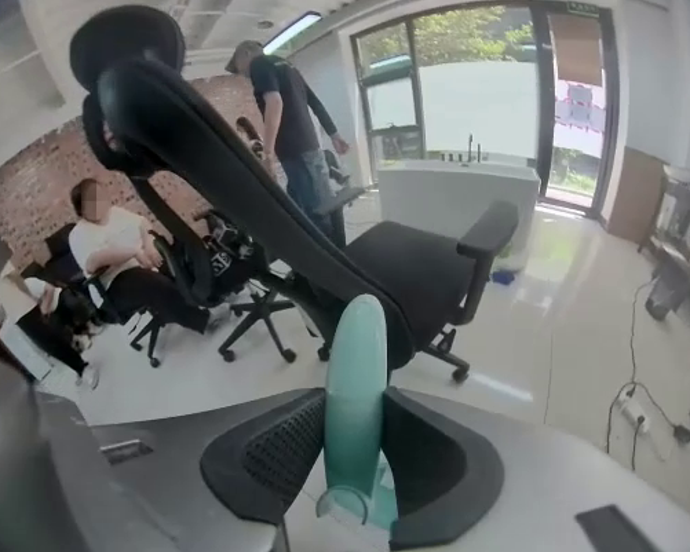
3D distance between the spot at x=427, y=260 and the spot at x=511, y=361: 114 centimeters
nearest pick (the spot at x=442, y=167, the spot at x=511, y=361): The spot at x=511, y=361
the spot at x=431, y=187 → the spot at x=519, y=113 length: 299 centimeters
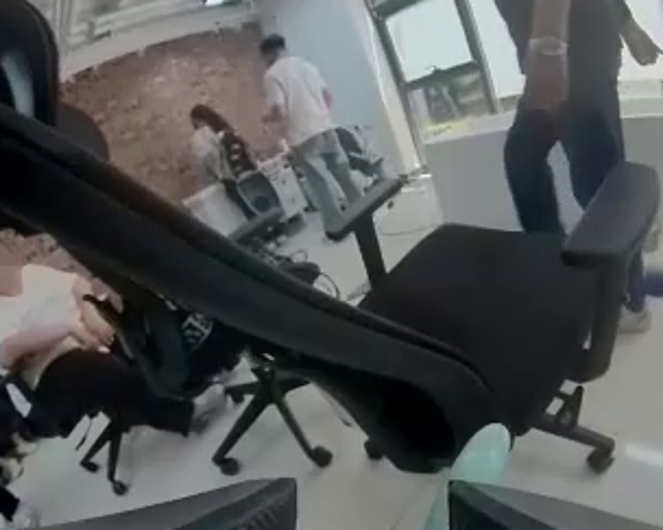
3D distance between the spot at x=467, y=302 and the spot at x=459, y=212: 243 centimeters
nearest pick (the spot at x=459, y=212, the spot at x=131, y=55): The spot at x=459, y=212
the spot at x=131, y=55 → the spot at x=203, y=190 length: 254 centimeters
